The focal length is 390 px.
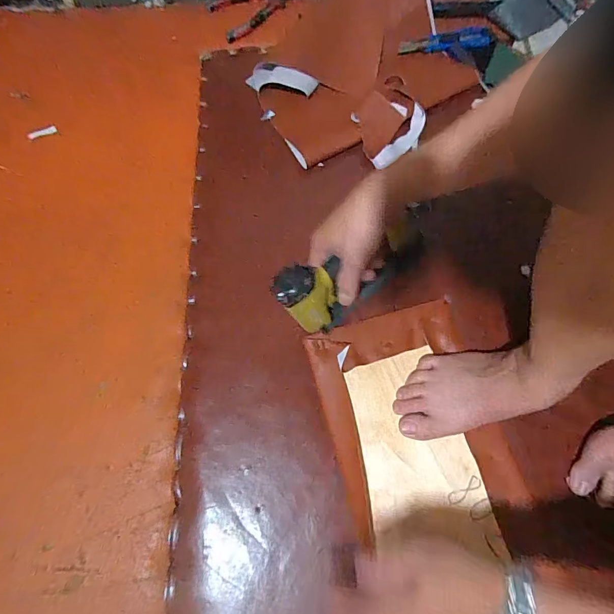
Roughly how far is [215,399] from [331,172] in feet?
1.303

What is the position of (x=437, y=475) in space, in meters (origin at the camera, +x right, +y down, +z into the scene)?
(0.164, 0.214, 0.492)

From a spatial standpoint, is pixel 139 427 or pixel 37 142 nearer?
pixel 139 427

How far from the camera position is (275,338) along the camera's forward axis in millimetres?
564

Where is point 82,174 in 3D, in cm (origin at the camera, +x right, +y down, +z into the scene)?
(-38.4, -22.6, 65.1)

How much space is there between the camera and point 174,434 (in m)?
0.507

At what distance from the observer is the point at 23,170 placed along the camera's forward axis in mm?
633

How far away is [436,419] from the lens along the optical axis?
1.596ft

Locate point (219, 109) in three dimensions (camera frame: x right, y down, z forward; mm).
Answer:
(-151, -337, 663)

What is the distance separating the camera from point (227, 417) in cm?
51.6

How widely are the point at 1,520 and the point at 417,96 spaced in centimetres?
84.6

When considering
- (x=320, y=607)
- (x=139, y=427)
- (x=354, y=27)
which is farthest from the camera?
(x=354, y=27)

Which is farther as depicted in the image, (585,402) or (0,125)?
(0,125)

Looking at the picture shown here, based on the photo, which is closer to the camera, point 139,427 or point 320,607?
point 320,607

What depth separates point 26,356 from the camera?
53.4 centimetres

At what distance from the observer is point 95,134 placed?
67.7 centimetres

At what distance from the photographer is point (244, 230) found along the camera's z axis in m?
0.626

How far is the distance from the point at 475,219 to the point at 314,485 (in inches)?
17.09

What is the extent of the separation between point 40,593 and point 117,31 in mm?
864

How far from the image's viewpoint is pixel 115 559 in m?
0.453

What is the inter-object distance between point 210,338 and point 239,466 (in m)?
0.182

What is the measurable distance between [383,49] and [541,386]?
1.959 ft

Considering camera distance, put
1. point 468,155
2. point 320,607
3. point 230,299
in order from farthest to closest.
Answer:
point 230,299 > point 320,607 > point 468,155
